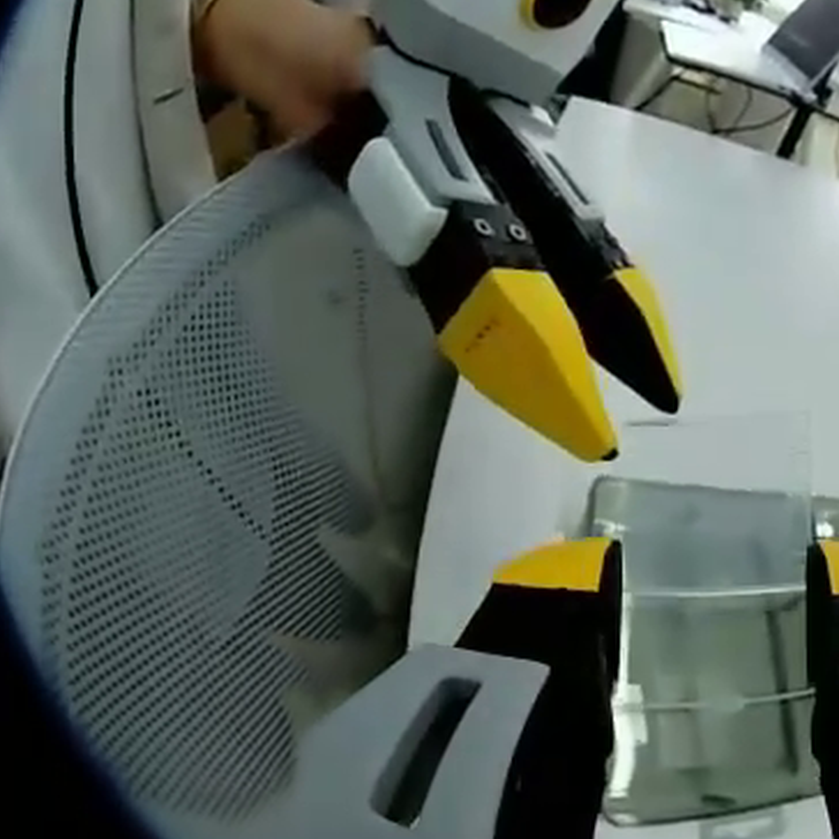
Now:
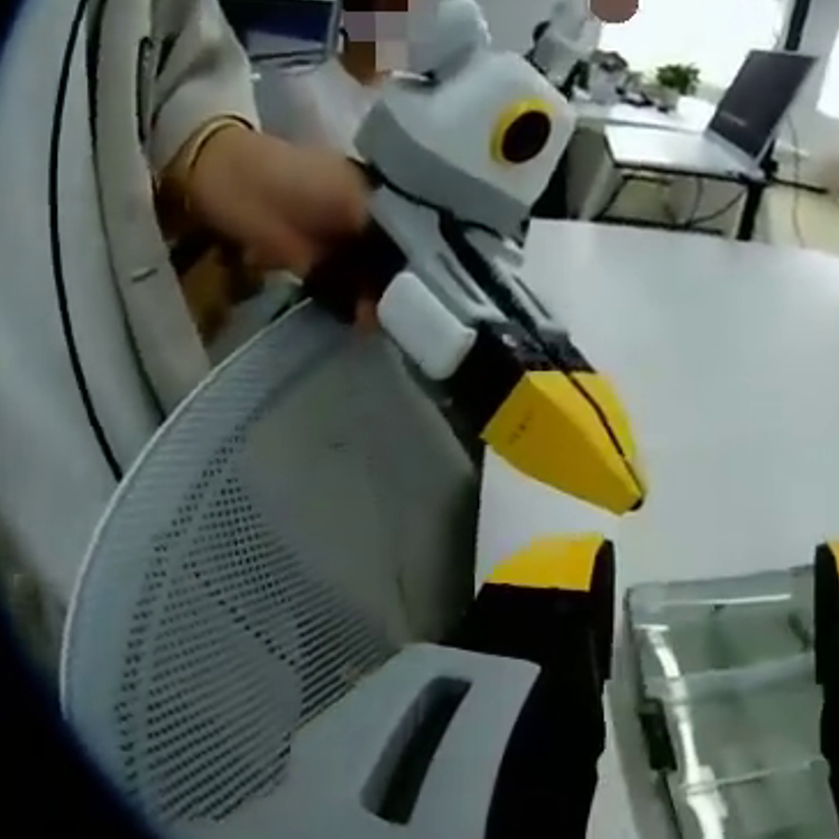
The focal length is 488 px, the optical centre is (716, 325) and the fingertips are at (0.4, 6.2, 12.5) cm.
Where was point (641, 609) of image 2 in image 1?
[605, 503]
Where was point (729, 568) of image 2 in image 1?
[700, 478]
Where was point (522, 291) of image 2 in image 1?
[554, 169]
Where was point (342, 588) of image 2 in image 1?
[311, 443]
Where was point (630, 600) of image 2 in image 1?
[596, 491]
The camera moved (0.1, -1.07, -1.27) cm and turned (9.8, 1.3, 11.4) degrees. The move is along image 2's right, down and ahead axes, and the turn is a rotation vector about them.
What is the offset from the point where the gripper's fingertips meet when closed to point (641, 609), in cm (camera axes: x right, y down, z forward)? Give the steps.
Same point in image 1: (605, 503)
Lens distortion: too large to triangulate
Depth ≈ 20.7 cm
Right of the camera ≈ -3.6 cm
Down from the camera ≈ 13.8 cm
Offset = (right, down, depth) − fingertips = (-3.6, 13.8, 20.7) − (0.4, 6.2, 12.5) = (-4.0, 7.6, 8.2) cm
Between the fingers? no
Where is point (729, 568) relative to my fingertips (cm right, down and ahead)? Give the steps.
Same point in image 1: (700, 478)
Lens distortion: too large to triangulate
Depth ≈ 28.2 cm
Right of the camera ≈ 0.8 cm
Down from the camera ≈ 15.4 cm
Offset = (right, down, depth) − fingertips = (0.8, 15.4, 28.2) − (0.4, 6.2, 12.5) = (0.4, 9.2, 15.7) cm
Between the fingers? no
